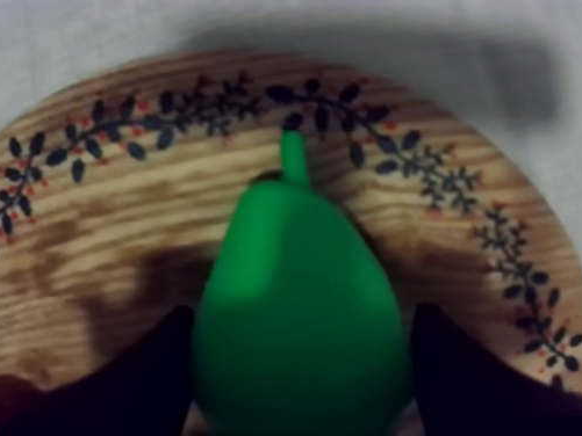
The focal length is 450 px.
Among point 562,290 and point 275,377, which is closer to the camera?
point 275,377

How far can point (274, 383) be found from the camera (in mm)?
101

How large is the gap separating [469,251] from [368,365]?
6.1 cm

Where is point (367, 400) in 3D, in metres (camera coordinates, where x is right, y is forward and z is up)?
(0.018, 0.102, -0.044)

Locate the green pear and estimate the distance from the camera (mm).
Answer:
(296, 314), 102 mm

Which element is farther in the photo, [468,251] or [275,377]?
[468,251]

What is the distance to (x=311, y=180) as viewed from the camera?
0.464ft

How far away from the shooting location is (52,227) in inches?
5.59

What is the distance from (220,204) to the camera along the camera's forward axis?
14.3 centimetres

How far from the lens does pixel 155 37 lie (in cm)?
14.2

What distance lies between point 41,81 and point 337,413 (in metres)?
0.147

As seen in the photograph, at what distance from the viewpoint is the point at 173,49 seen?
5.59 inches

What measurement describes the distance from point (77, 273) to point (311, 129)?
0.094 metres

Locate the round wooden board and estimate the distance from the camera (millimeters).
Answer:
(93,197), 141 millimeters

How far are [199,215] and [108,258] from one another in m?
0.036

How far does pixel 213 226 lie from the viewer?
14.5cm

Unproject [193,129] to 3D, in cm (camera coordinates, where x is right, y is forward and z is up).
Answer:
(-3.1, 13.9, 2.8)

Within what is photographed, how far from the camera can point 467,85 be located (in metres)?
0.143
